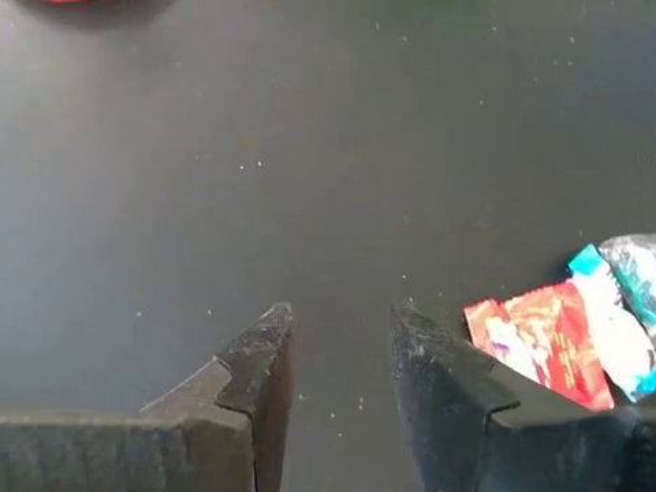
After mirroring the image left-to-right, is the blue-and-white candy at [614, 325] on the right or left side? left
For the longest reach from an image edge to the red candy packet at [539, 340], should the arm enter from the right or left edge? left
